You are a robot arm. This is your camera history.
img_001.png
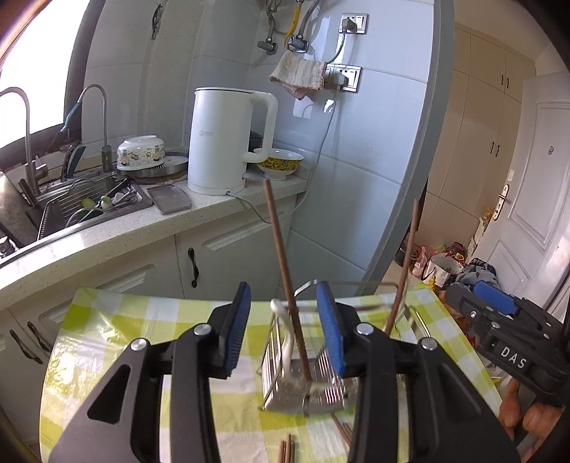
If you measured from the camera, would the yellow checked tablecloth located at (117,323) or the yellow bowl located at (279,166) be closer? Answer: The yellow checked tablecloth
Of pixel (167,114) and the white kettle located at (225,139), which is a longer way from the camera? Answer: Pixel (167,114)
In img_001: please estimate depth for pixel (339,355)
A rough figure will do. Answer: 7 cm
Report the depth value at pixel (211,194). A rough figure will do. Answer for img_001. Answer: 49 cm
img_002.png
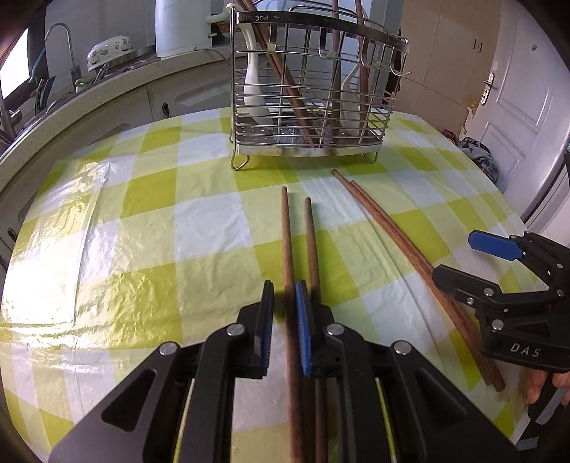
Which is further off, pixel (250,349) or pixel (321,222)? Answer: Pixel (321,222)
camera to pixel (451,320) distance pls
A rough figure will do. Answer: 12 cm
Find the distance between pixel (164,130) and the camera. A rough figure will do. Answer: 26 cm
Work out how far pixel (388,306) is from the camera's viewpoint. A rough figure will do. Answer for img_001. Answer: 41 cm
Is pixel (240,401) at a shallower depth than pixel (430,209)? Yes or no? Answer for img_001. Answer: Yes
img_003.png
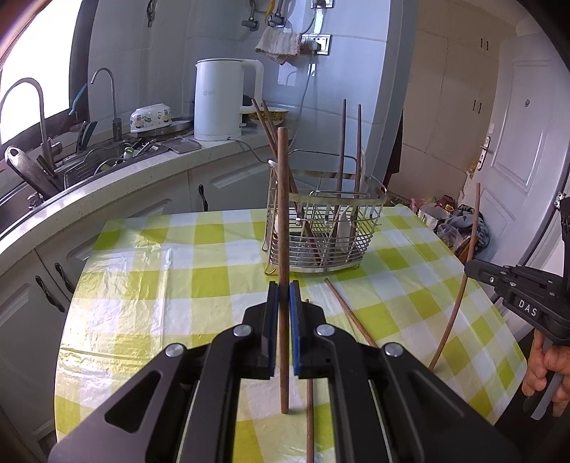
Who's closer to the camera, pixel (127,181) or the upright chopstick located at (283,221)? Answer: The upright chopstick located at (283,221)
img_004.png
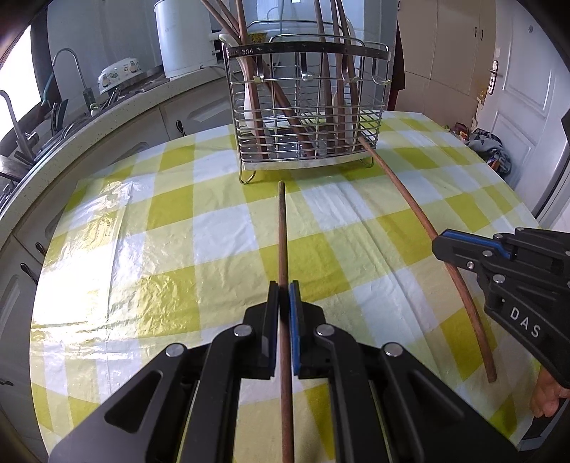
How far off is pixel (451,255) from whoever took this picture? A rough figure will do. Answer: 12 cm
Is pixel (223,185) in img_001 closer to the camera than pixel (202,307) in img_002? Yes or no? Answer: No
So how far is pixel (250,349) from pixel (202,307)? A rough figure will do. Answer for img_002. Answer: 6 cm
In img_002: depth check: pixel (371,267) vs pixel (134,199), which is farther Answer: Pixel (134,199)
